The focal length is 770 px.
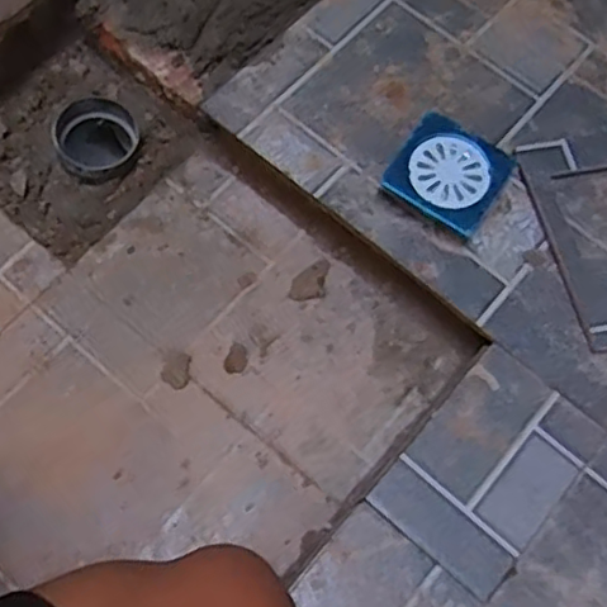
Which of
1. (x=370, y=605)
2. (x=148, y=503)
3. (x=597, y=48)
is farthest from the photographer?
(x=597, y=48)

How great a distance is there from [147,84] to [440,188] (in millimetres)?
358

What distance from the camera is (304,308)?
80.8 cm

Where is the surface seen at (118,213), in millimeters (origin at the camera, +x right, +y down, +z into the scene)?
(-205, -99, 844)

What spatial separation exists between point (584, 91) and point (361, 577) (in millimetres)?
565

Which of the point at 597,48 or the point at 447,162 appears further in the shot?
the point at 597,48

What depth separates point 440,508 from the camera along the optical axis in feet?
2.175

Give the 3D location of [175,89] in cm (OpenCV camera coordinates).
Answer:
(-14.3, -23.7, 85.3)

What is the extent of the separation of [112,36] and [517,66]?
1.479 feet

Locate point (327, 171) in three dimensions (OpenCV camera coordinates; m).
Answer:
(0.023, -0.132, 0.780)

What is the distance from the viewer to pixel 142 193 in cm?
85.4

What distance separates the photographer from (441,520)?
25.99 inches

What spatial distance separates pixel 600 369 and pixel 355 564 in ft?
0.954

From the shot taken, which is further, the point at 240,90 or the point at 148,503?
the point at 240,90

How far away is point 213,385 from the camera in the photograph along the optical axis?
0.763 metres

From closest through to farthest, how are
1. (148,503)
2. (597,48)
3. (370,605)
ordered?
(370,605), (148,503), (597,48)

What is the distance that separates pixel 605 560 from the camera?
0.662 metres

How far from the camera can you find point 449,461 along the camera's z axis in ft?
2.229

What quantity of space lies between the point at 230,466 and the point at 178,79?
42.7 cm

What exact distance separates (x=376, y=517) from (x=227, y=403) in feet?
0.625

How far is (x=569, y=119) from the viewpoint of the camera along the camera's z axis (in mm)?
841

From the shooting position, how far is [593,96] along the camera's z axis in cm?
85.8

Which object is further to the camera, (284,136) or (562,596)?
(284,136)
